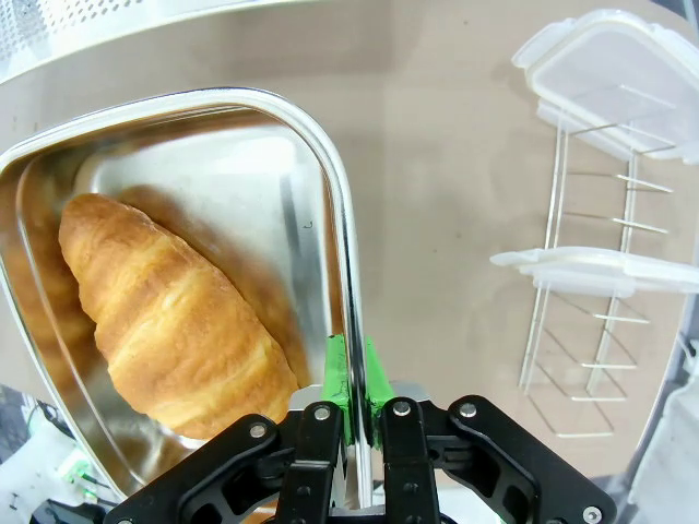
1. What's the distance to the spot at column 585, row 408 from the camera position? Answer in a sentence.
The spot at column 585, row 408 lies at roughly 39.2 centimeters from the camera.
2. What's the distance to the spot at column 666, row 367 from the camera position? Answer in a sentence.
The spot at column 666, row 367 lies at roughly 37.1 centimeters from the camera.
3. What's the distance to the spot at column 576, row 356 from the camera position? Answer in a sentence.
The spot at column 576, row 356 lies at roughly 38.0 centimeters from the camera.
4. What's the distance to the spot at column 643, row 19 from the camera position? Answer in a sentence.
The spot at column 643, row 19 lies at roughly 29.0 centimeters from the camera.
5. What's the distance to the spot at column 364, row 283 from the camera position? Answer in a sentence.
The spot at column 364, row 283 lies at roughly 38.2 centimeters from the camera.
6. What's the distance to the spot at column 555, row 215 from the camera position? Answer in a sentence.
The spot at column 555, row 215 lies at roughly 35.1 centimeters from the camera.
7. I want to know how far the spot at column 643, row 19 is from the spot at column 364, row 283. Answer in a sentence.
In the real scene, the spot at column 643, row 19 and the spot at column 364, row 283 are separated by 44.3 centimeters, point to point.
